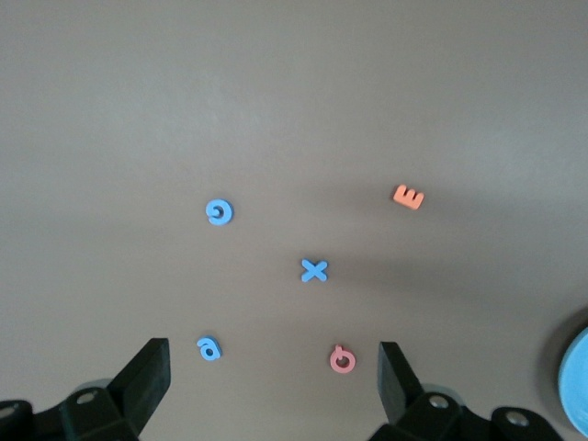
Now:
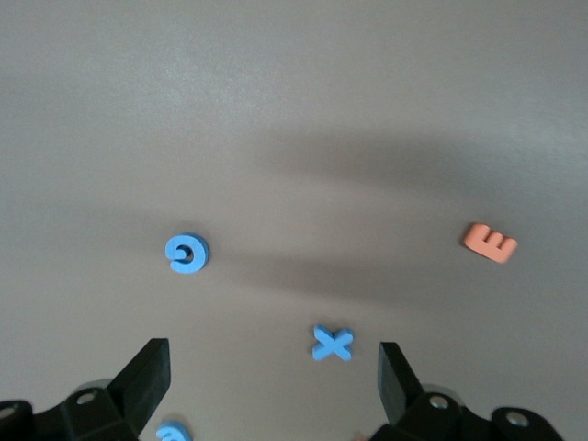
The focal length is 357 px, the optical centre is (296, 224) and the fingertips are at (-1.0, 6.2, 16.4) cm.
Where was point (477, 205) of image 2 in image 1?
[398, 173]
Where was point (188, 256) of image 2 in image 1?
[220, 213]
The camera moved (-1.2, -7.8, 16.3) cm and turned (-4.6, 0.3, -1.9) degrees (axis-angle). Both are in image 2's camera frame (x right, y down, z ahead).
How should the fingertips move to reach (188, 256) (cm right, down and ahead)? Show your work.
Same point in image 1: (220, 213)
Lens distortion: small
Without the rotation = (220, 213) rotated by (4.6, -0.3, 1.9) degrees = (218, 182)
Shift in y = 182 - 256 = -74 px
Pixels from centre = 182 - 224 = -42 px
Depth = (focal length * move down - pixels from centre * move ahead) / shift = (357 * (-7.8) - (-42) * 16.3) / (-74) = (-2784.6 - (-684.6)) / (-74) = -2100 / (-74) = 28.4 cm
Right of the camera = (x - centre x) * depth / focal length = (188 - 296) * 28.4 / 357 = -8.6 cm
Down from the camera = (y - centre y) * depth / focal length = (256 - 224) * 28.4 / 357 = 2.5 cm
From the fingertips = (right, down, depth) - fingertips = (-8.6, 2.5, 28.4) - (-1.0, 6.2, 16.4) = (-7.6, -3.7, 12.0) cm
Would closing now pinch that exact spot? no
